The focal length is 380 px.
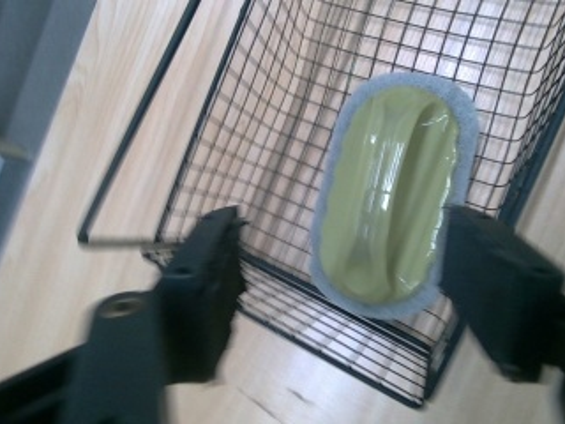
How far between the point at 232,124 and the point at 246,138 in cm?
1.7

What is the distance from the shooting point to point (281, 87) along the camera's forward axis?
0.261 meters

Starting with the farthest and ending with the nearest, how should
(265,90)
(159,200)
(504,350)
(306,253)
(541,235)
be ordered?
(159,200)
(265,90)
(306,253)
(541,235)
(504,350)

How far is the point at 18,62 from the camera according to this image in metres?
1.402

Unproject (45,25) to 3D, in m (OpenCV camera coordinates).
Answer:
(-0.821, -0.646, 1.364)

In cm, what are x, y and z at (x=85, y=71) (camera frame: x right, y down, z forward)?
(-17.2, -12.3, 34.4)

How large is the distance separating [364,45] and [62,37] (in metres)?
1.421

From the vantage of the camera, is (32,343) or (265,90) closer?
(265,90)

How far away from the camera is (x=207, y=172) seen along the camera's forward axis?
28.2cm

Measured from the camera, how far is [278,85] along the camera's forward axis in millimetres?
262

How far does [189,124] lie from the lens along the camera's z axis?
29.2cm

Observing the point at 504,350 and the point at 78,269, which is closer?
the point at 504,350

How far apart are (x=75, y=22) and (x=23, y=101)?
331 mm

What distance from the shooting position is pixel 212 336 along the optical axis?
0.247ft

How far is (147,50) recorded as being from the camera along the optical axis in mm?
317

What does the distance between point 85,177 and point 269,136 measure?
17.6cm

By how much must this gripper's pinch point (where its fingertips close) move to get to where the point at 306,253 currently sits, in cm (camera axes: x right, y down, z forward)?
(0.0, 1.9, 13.2)

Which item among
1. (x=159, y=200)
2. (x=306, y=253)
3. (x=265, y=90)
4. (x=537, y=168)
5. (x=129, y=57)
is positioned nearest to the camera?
(x=537, y=168)

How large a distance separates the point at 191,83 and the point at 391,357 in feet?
0.778

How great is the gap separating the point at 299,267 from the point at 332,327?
0.043 metres

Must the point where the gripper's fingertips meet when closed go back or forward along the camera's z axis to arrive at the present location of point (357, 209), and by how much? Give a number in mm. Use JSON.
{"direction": "forward", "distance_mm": 73}

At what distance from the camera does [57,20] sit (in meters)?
1.339

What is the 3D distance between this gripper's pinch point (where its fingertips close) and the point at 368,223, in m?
0.076

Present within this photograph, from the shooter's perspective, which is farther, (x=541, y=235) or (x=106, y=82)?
(x=106, y=82)

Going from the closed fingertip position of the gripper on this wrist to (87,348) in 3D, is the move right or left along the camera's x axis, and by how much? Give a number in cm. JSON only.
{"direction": "left", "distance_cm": 4.5}

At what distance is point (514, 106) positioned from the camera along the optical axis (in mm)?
203

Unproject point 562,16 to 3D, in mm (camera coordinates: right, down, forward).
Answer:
(151, -105, 197)
